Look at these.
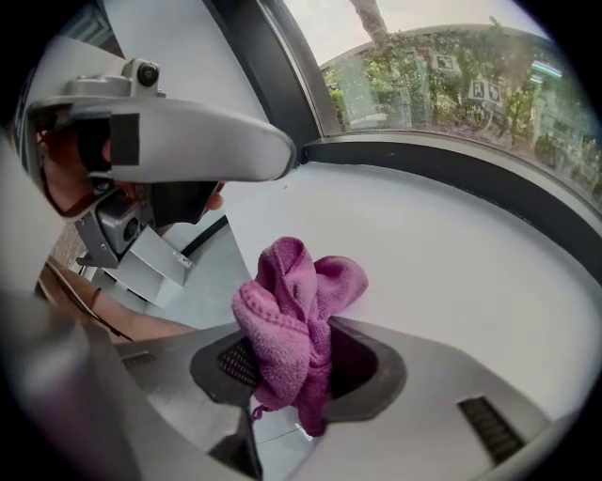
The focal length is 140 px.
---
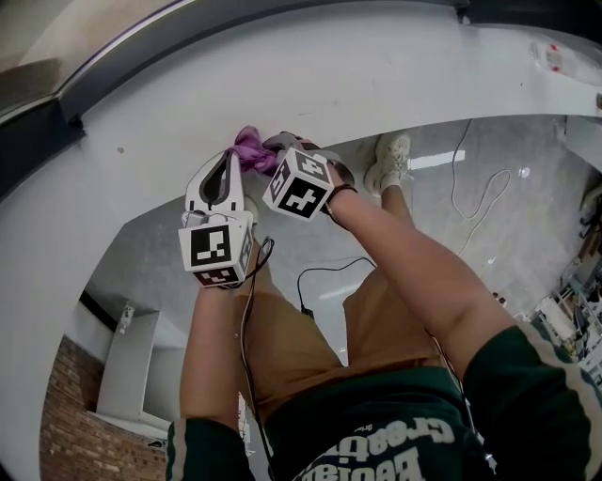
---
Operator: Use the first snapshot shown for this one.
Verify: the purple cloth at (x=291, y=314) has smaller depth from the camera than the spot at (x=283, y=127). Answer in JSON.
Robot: {"value": true}
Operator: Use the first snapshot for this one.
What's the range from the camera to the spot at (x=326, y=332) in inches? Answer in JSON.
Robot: {"value_in": 3.1}
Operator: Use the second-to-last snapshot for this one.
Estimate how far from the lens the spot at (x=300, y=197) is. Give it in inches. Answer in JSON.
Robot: {"value_in": 10.7}
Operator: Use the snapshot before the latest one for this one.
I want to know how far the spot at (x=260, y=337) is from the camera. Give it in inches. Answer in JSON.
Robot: {"value_in": 2.5}
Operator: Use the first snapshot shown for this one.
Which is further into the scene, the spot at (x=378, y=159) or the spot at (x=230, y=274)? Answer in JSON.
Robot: {"value": "spot at (x=230, y=274)"}
